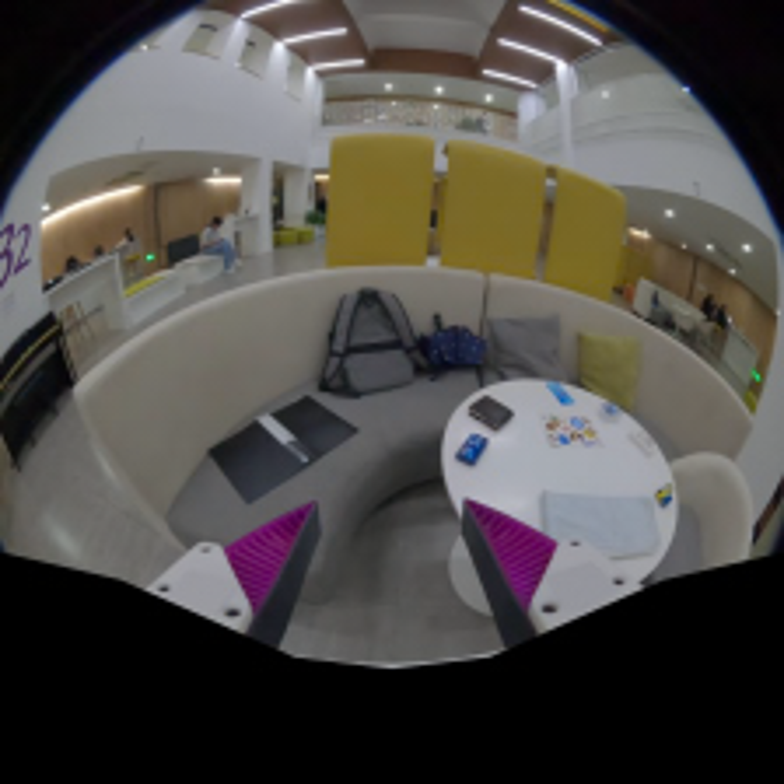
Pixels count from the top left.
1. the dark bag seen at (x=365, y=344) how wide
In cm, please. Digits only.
41.7
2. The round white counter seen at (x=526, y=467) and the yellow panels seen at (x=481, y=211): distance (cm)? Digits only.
132.2
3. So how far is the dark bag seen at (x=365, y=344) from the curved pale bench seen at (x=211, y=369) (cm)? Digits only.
67.1
